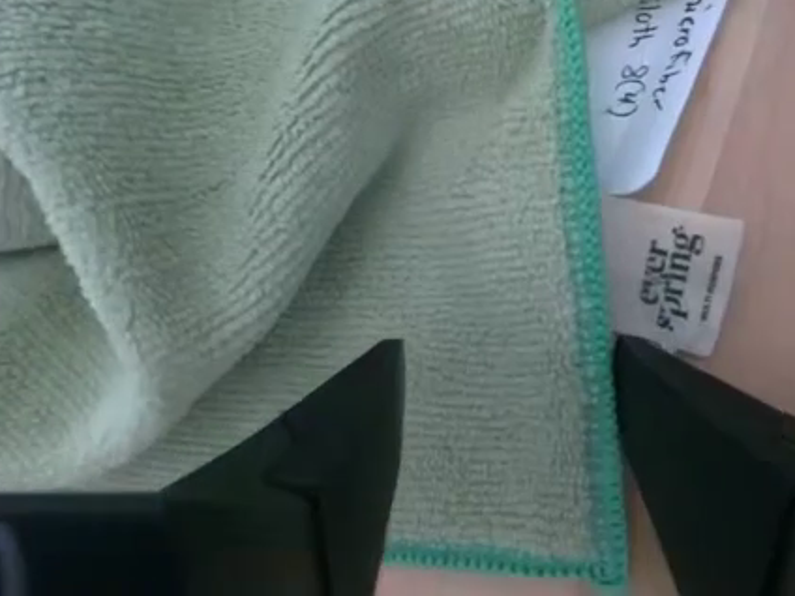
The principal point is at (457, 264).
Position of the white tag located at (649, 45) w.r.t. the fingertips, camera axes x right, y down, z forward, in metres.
(0.023, -0.057, -0.004)
